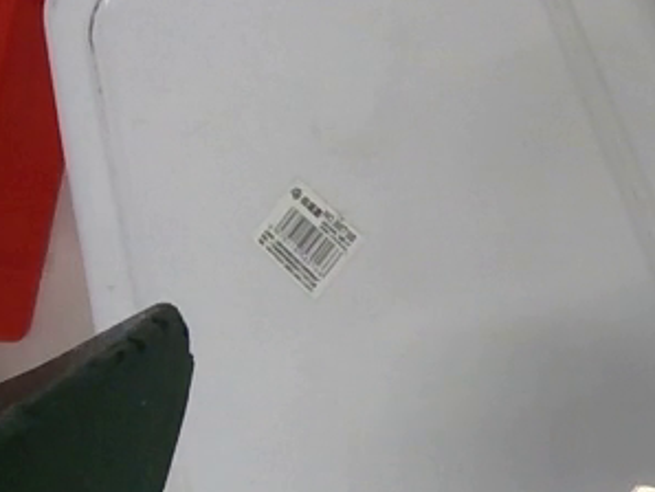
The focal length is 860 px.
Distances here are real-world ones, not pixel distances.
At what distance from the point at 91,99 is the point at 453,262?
0.186m

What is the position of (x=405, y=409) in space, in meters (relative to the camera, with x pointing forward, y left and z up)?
(0.289, -0.027, -0.055)

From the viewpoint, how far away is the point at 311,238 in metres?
0.319

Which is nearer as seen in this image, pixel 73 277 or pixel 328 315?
pixel 328 315

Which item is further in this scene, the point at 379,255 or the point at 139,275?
the point at 139,275

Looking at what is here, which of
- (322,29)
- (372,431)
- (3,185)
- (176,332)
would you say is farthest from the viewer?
(3,185)

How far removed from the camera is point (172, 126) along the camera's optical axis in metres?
0.361

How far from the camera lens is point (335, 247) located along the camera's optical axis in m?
0.313

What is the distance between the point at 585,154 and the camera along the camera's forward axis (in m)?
0.273

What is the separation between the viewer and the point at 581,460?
258mm

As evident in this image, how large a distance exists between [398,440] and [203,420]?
0.260ft

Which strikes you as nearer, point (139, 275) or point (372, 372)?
point (372, 372)

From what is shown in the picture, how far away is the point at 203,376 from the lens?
33.0 centimetres

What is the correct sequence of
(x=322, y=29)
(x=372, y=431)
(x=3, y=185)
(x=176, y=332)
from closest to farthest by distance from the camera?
1. (x=176, y=332)
2. (x=372, y=431)
3. (x=322, y=29)
4. (x=3, y=185)

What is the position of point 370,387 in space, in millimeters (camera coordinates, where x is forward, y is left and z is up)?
(296, -15, -49)

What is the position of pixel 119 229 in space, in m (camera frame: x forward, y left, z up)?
(0.364, 0.084, 0.007)

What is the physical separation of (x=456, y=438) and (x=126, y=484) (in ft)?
0.558

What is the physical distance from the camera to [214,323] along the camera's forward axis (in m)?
0.332

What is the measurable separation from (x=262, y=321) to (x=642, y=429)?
14.1 centimetres

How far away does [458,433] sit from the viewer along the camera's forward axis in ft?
0.912

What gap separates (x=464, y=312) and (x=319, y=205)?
0.231 feet

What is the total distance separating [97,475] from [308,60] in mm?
241

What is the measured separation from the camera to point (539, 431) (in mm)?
265
